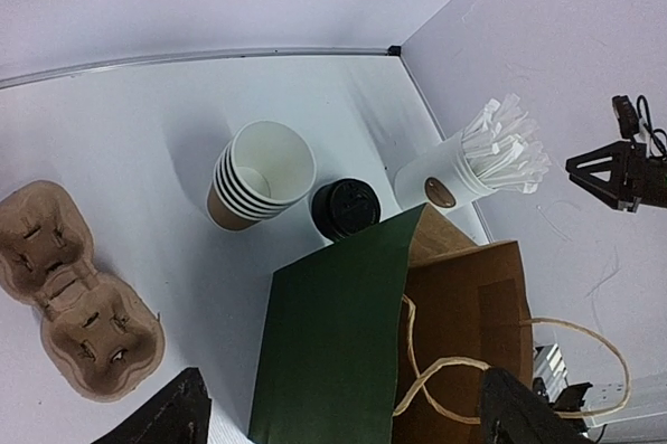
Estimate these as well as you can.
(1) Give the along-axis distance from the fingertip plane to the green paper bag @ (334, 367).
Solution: About 117 millimetres along the axis.
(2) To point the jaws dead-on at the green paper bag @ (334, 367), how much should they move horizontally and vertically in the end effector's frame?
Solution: Aligning the claw with the green paper bag @ (334, 367) in the tool frame takes 10 millimetres to the left and 134 millimetres down.
